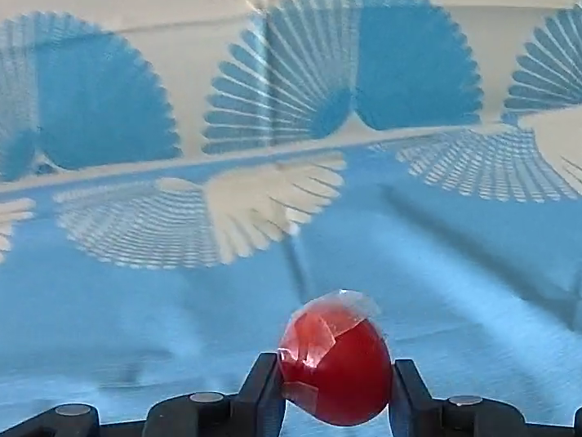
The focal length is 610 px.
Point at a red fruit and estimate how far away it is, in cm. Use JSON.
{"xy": [335, 365], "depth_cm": 13.1}
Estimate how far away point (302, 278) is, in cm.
42.7
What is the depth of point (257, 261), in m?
0.446
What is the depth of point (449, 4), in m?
0.541
